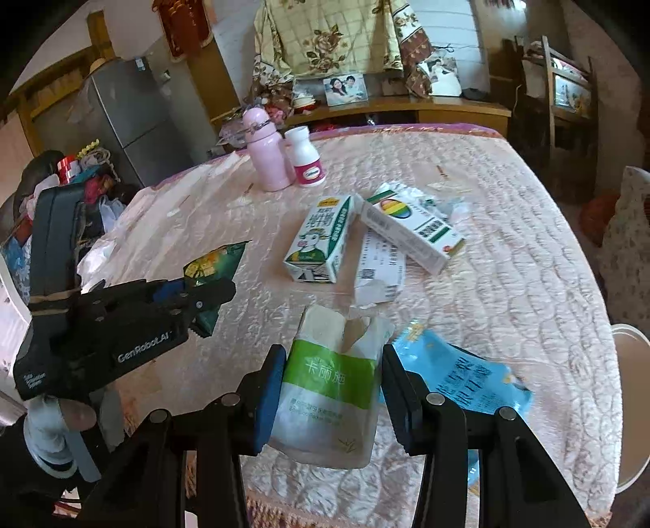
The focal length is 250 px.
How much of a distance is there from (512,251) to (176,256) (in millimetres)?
512

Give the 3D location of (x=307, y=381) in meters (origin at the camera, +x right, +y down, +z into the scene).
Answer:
(-0.009, 0.041, 0.103)

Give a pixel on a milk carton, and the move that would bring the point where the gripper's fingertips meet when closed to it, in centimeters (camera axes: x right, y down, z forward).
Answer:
(321,240), offset (-0.7, -8.5, 12.0)

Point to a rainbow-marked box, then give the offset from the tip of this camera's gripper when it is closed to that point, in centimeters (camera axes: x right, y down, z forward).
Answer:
(410, 226), offset (7.8, -9.5, 9.3)

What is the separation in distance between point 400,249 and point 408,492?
21.2 cm

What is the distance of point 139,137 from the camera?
1113 mm

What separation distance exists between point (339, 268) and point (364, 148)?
14.76 inches

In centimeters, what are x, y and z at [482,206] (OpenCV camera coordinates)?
(21.4, -11.4, 28.6)

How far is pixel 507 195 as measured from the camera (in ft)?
0.950

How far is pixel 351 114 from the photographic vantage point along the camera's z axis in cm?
120.3

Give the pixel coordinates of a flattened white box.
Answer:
(380,268)

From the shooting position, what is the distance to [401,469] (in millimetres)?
133

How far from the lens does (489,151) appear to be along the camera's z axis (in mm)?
396

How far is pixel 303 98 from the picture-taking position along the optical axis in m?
1.213

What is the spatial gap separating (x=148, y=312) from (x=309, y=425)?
0.334 ft

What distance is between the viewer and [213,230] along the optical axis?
16.23 inches

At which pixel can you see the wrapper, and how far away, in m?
(211, 264), 0.181 m

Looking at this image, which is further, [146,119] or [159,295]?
[146,119]

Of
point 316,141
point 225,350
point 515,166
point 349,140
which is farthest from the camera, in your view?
point 316,141

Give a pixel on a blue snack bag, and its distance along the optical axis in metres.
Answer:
(463, 374), 0.149 metres

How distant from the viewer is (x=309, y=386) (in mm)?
102

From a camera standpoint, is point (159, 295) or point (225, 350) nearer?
point (159, 295)

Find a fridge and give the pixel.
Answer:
(126, 122)
